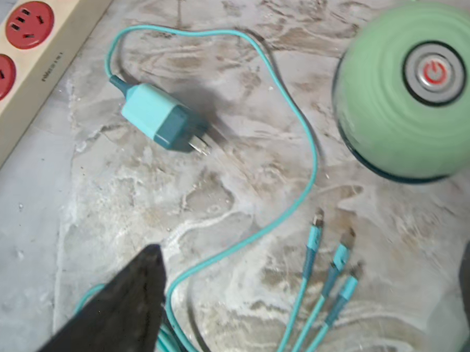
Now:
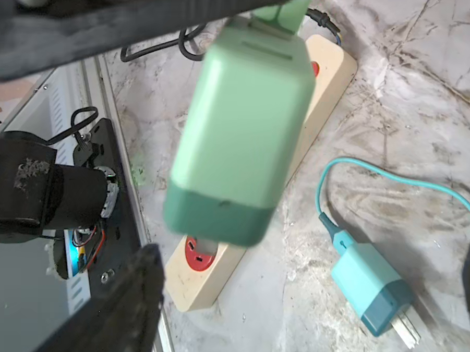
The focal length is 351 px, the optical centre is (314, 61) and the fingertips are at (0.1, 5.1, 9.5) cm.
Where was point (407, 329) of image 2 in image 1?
[202, 150]
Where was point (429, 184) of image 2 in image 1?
[220, 32]
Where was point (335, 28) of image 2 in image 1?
out of view
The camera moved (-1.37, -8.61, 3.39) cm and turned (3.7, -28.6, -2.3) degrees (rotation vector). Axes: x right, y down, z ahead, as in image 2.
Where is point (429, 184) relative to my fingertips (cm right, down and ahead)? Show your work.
Same point in image 1: (220, 32)
Lens distortion: small, but non-square pixels can throw off triangulation
Depth ≈ 24.8 cm
Right of the camera ≈ 8.2 cm
Down from the camera ≈ 8.1 cm
Offset = (right, down, depth) - fingertips = (8.2, 8.1, 24.8) - (0.1, 5.1, 9.5) = (8.1, 3.0, 15.3) cm
Between the fingers? no
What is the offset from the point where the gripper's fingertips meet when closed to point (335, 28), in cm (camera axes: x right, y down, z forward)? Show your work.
Same point in image 1: out of view, so can't triangulate
Depth ≈ 32.6 cm
Right of the camera ≈ 1.9 cm
Down from the camera ≈ -2.9 cm
Offset = (right, down, depth) - fingertips = (1.9, -2.9, 32.6) - (0.1, 5.1, 9.5) = (1.8, -8.0, 23.1) cm
Between the fingers? no
